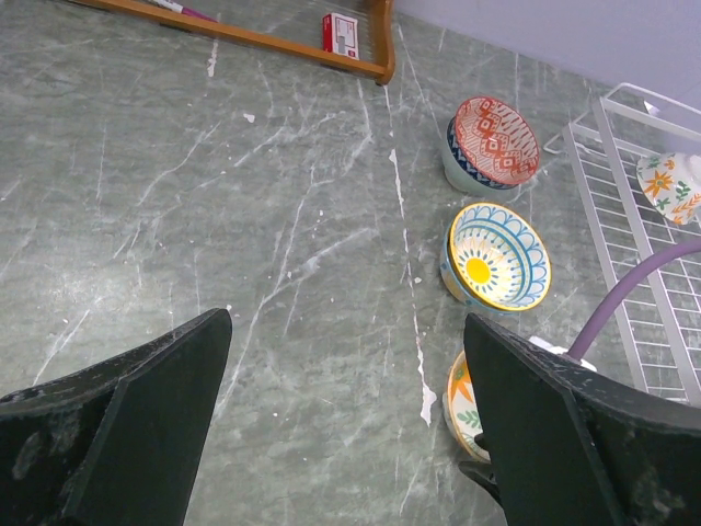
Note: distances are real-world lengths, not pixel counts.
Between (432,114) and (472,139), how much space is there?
80 millimetres

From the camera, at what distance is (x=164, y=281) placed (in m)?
0.375

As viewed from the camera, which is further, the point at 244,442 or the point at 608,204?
the point at 608,204

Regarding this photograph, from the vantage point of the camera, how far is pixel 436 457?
0.405 m

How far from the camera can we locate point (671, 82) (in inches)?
32.88

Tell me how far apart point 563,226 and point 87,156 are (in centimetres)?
59.0

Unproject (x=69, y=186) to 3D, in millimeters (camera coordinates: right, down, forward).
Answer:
(-247, -70, 375)

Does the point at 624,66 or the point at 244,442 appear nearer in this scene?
the point at 244,442

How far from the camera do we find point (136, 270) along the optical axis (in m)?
0.369

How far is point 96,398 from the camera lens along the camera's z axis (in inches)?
3.00

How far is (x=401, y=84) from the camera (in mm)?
595

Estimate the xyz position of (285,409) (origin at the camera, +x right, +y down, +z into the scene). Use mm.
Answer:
(-55, 124, 370)

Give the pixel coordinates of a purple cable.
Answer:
(623, 287)

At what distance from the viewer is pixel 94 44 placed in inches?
17.27

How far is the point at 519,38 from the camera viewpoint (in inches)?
28.63

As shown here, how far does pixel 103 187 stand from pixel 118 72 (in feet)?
0.453

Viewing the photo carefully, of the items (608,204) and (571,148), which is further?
(608,204)

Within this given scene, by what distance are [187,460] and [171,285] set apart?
0.286 metres
